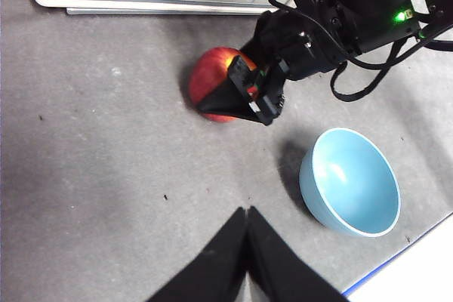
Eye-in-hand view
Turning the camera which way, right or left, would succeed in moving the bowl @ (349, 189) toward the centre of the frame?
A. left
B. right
B.
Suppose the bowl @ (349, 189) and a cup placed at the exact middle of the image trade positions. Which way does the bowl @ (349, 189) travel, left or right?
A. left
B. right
A.
